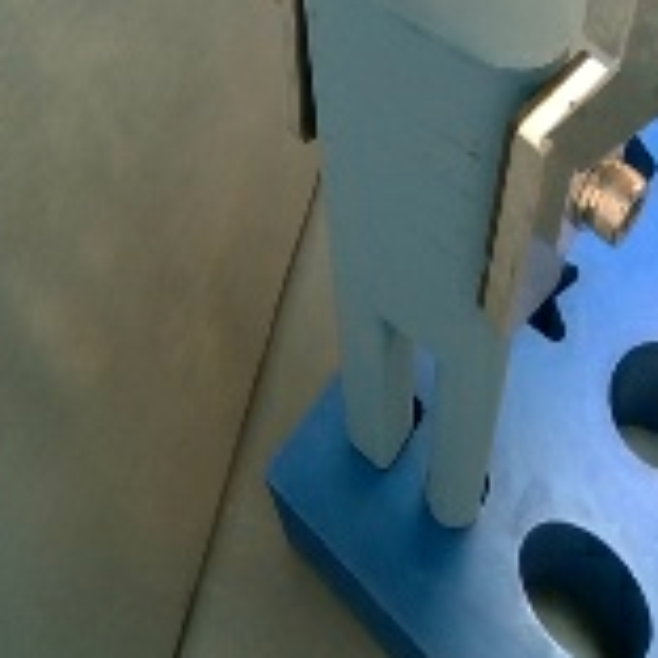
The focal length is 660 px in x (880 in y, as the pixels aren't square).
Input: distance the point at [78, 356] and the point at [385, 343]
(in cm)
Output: I get 14.0cm.
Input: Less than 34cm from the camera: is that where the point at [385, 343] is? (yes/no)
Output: Yes.
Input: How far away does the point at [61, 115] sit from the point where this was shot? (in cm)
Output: Estimated at 28.5cm.
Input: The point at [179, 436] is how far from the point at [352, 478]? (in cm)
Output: roughly 8.7cm
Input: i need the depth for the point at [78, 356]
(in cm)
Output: I'd estimate 26.9cm.
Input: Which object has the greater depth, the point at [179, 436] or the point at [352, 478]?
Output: The point at [179, 436] lies farther out.
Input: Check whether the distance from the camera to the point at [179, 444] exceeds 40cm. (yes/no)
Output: No.
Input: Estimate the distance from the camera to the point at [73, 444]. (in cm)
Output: 26.1cm.
